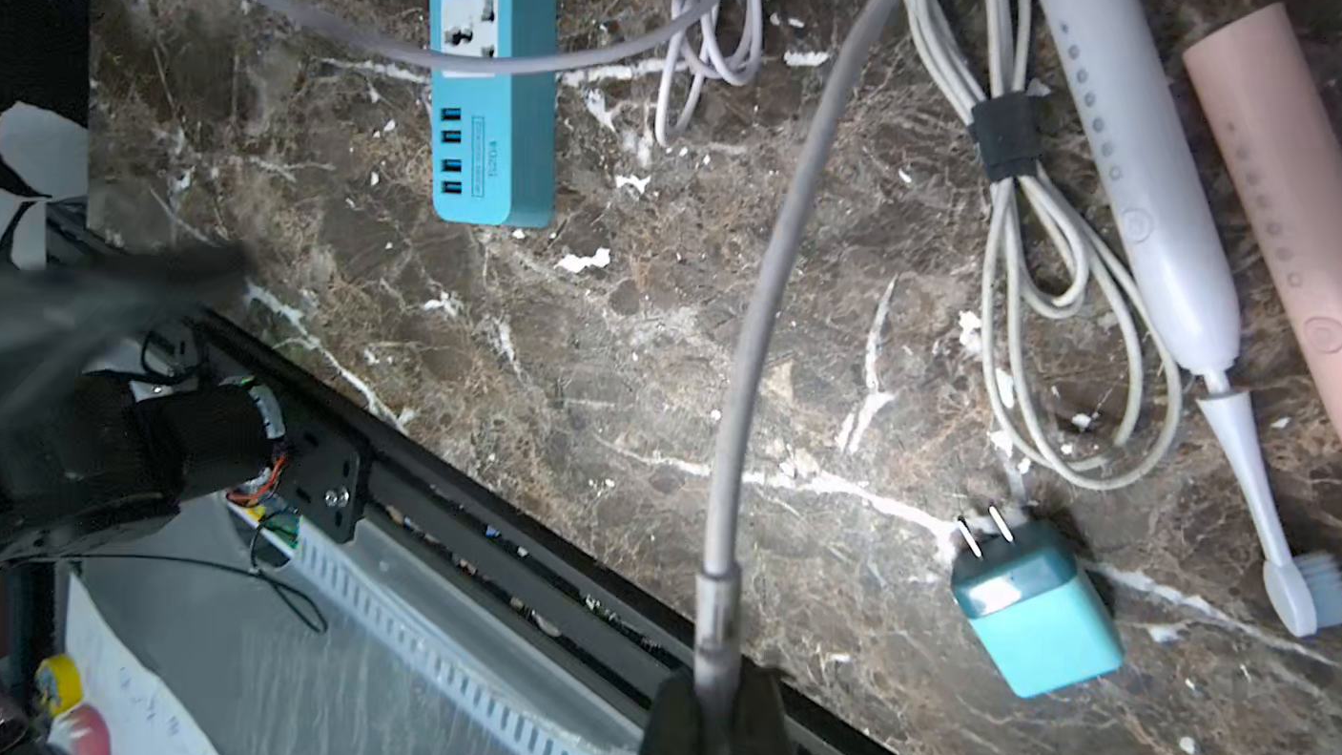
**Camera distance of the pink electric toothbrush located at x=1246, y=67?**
184 mm.

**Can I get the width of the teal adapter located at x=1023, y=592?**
42 mm.

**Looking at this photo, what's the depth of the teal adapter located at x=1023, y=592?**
223 mm.

